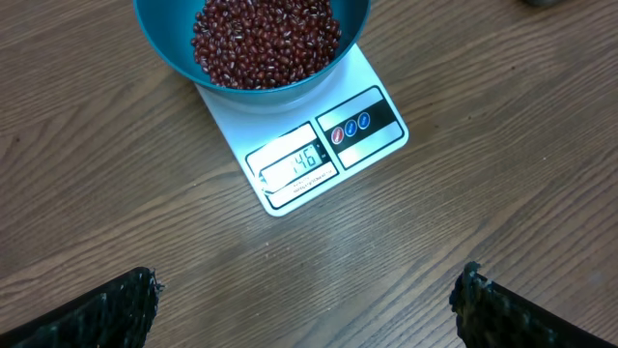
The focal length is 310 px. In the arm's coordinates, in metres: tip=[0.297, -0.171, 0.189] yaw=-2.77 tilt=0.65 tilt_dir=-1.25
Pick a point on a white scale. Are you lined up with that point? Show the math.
White scale: pixel (305, 141)
Spot straight below the gripper: (299, 253)
Gap right in the image ≈ 0.003 m
Gap up in the image ≈ 0.101 m
Image right, in the arm's axes = (cos(yaw), sin(yaw)) = (cos(-2.77), sin(-2.77)) = (-0.932, -0.363)
Image up, in the arm's axes = (-sin(yaw), cos(yaw)) = (0.363, -0.932)
Move = gap right × image right + gap up × image up = 0.003 × (-0.932, -0.363) + 0.101 × (0.363, -0.932) = (0.034, -0.095) m
Target = tip + move = (0.297, -0.171) + (0.034, -0.095) = (0.331, -0.266) m
Length of the move = √(0.034² + (-0.095)²) = 0.101 m
Lined up (within 0.02 m)? 0.101 ≥ 0.02, so no
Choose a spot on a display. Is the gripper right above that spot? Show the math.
Display: pixel (303, 160)
Spot straight below the gripper: (299, 253)
Gap right in the image ≈ 0.001 m
Gap up in the image ≈ 0.083 m
Image right, in the arm's axes = (cos(yaw), sin(yaw)) = (cos(-2.77), sin(-2.77)) = (-0.932, -0.363)
Image up, in the arm's axes = (-sin(yaw), cos(yaw)) = (0.363, -0.932)
Move = gap right × image right + gap up × image up = 0.001 × (-0.932, -0.363) + 0.083 × (0.363, -0.932) = (0.029, -0.078) m
Target = tip + move = (0.297, -0.171) + (0.029, -0.078) = (0.326, -0.249) m
Length of the move = √(0.029² + (-0.078)²) = 0.083 m
Lined up (within 0.02 m)? 0.083 ≥ 0.02, so no
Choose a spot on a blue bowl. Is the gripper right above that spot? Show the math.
Blue bowl: pixel (166, 15)
Spot straight below the gripper: (299, 253)
Gap right in the image ≈ -0.110 m
Gap up in the image ≈ 0.184 m
Image right, in the arm's axes = (cos(yaw), sin(yaw)) = (cos(-2.77), sin(-2.77)) = (-0.932, -0.363)
Image up, in the arm's axes = (-sin(yaw), cos(yaw)) = (0.363, -0.932)
Move = gap right × image right + gap up × image up = -0.110 × (-0.932, -0.363) + 0.184 × (0.363, -0.932) = (0.169, -0.132) m
Target = tip + move = (0.297, -0.171) + (0.169, -0.132) = (0.466, -0.303) m
Length of the move = √(0.169² + (-0.132)²) = 0.214 m
Lined up (within 0.02 m)? 0.214 ≥ 0.02, so no
